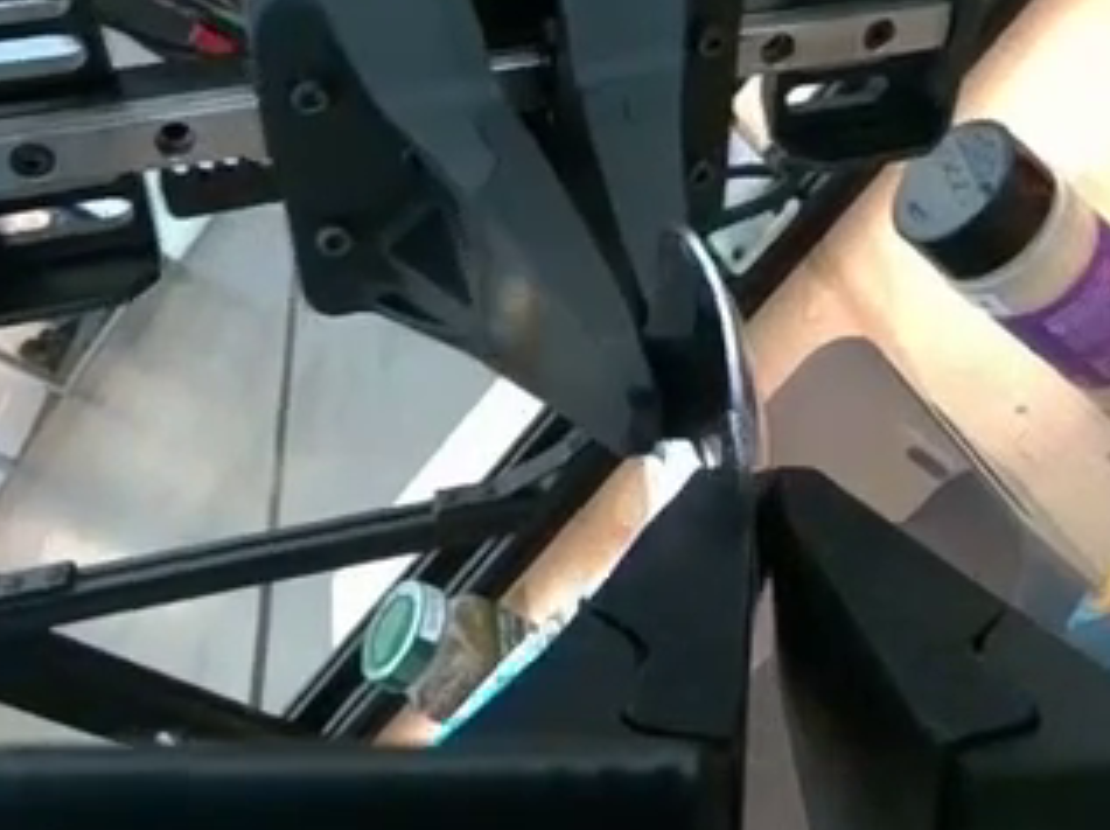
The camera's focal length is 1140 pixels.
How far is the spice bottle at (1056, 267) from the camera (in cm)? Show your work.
Actual size ≈ 4.2 cm
Edge pixels: (1005, 325), (1101, 218)
Apparent size = √((1101 − 1005)² + (325 − 218)²) = 144 px
Distance from the camera = focal length × actual size / apparent size = 1140 × 4.2 / 144 = 33.2 cm
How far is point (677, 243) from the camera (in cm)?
14.4
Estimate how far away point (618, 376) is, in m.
0.14
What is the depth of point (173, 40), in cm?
18.2
